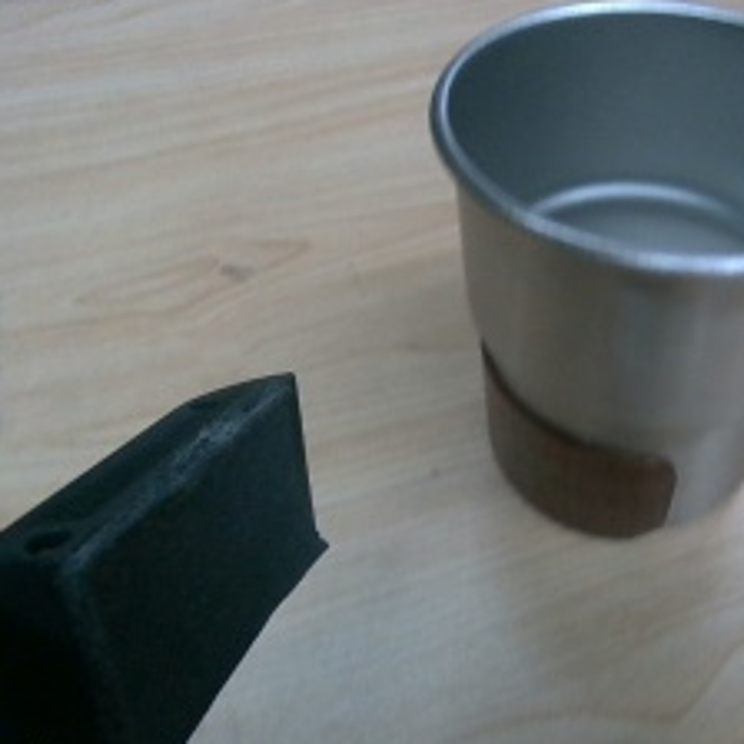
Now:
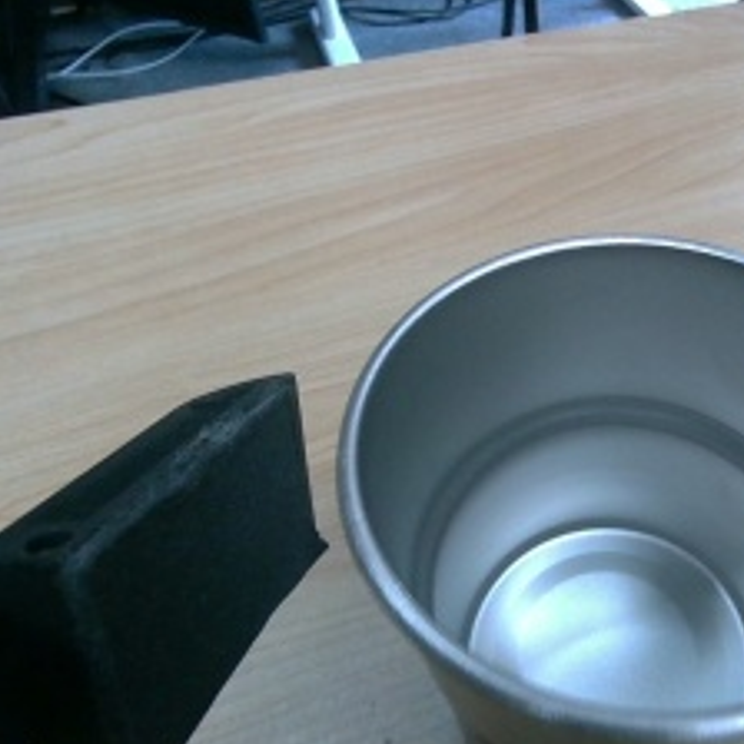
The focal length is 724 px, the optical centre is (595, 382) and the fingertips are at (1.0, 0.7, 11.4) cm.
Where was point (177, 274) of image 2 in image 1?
[230, 122]
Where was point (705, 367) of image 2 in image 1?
[716, 140]
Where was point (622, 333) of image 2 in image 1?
[644, 107]
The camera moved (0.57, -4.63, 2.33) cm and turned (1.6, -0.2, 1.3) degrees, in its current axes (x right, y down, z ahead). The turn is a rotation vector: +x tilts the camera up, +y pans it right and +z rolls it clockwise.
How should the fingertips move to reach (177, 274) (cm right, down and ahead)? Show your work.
Match in image 1: (230, 122)
Lens distortion: small
With the camera's turn undone = (230, 122) rotated by (-1.6, 0.2, -1.3) degrees = (231, 153)
Disparity in y = 153 - 274 = -121 px
Pixels from centre = 153 - 382 = -229 px
Depth = (focal length * move down - pixels from centre * move ahead) / disparity = (724 * (-4.63) - (-229) * 2.33) / (-121) = (-3352.12 - (-533.57)) / (-121) = -2818.55 / (-121) = 23.3 cm
Right of the camera = (x - centre x) * depth / focal length = (177 - 595) * 23.3 / 724 = -13.5 cm
Down from the camera = (y - centre y) * depth / focal length = (274 - 382) * 23.3 / 724 = -3.5 cm
From the fingertips = (right, down, depth) - fingertips = (-13.5, -3.5, 23.3) - (1.0, 0.7, 11.4) = (-14.5, -4.2, 11.9) cm
Between the fingers? no
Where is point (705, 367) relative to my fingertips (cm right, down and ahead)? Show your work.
Match in image 1: (716, 140)
Lens distortion: small
With the camera's turn undone = (716, 140) rotated by (-1.6, 0.2, -1.3) degrees = (712, 159)
Disparity in y = 159 - 367 = -208 px
Pixels from centre = 159 - 382 = -223 px
Depth = (focal length * move down - pixels from centre * move ahead) / disparity = (724 * (-4.63) - (-223) * 2.33) / (-208) = (-3352.12 - (-519.59)) / (-208) = -2832.53 / (-208) = 13.6 cm
Right of the camera = (x - centre x) * depth / focal length = (705 - 595) * 13.6 / 724 = 2.1 cm
Down from the camera = (y - centre y) * depth / focal length = (367 - 382) * 13.6 / 724 = -0.3 cm
From the fingertips = (right, down, depth) - fingertips = (2.1, -0.3, 13.6) - (1.0, 0.7, 11.4) = (1.1, -1.0, 2.2) cm
Between the fingers? no
